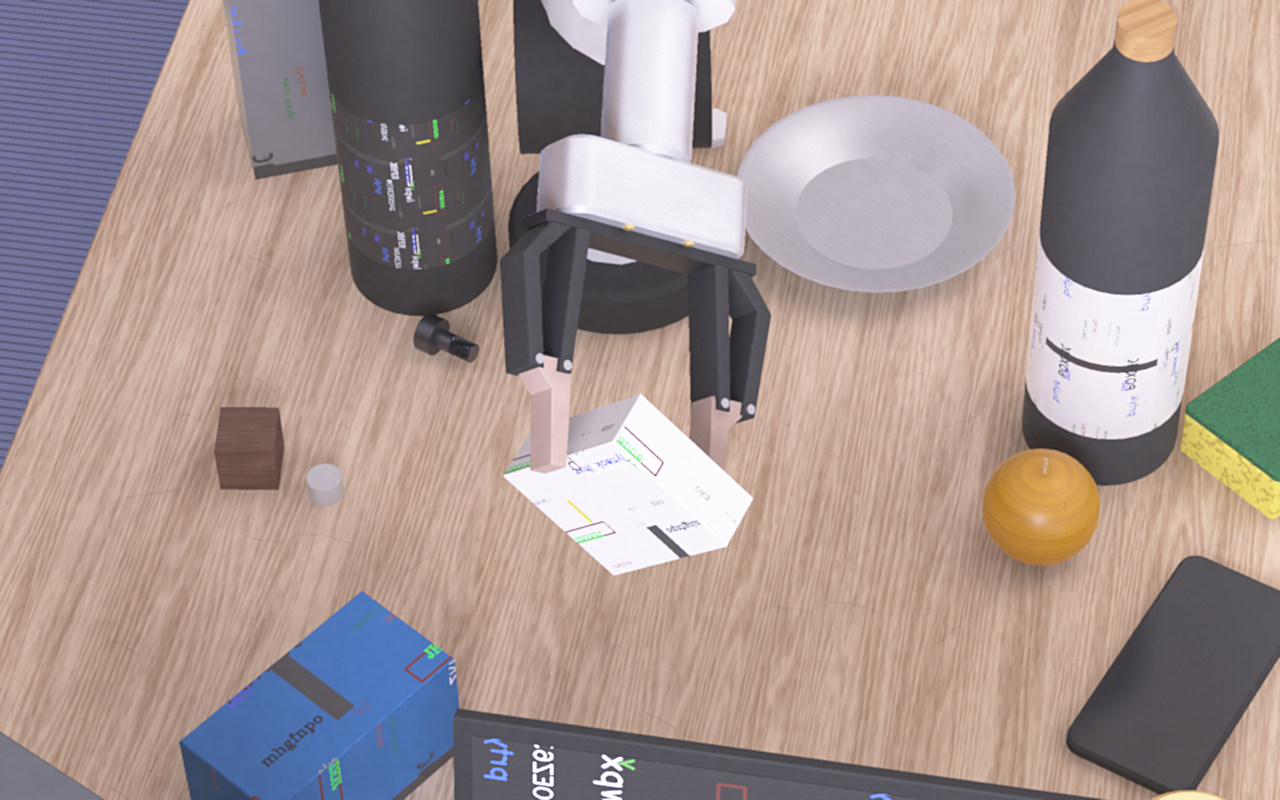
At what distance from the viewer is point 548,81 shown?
6.249 feet

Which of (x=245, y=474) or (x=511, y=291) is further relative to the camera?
(x=245, y=474)

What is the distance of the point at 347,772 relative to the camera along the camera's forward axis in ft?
5.740

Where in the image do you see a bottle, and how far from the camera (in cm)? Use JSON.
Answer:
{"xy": [1120, 254], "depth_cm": 180.7}

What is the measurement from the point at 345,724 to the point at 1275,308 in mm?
632

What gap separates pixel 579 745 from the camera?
1.597 metres

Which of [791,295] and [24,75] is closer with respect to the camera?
[791,295]

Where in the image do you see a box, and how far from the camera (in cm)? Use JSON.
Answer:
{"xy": [634, 488], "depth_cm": 155.0}

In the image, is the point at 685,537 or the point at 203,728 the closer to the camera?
the point at 685,537

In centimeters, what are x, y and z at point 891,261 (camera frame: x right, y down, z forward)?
(14.9, -8.2, 205.9)

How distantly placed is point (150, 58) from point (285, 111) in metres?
1.147

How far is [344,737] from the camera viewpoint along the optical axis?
1743 millimetres

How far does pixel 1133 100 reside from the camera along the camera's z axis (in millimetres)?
1755

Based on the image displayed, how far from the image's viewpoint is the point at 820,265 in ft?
6.722

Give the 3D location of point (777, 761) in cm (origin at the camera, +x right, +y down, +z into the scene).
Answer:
(6.3, 16.5, 158.2)

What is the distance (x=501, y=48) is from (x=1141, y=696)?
0.631m

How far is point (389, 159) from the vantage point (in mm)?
1948

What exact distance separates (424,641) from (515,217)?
35.3cm

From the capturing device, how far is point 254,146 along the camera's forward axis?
2100 millimetres
